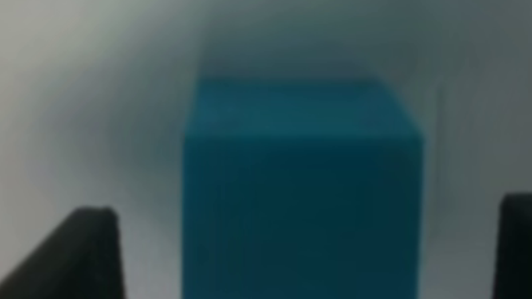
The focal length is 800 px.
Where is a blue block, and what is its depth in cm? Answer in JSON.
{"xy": [304, 170], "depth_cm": 13.3}
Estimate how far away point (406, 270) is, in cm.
13.5
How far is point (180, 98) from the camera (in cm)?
16.4
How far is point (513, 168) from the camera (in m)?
0.167
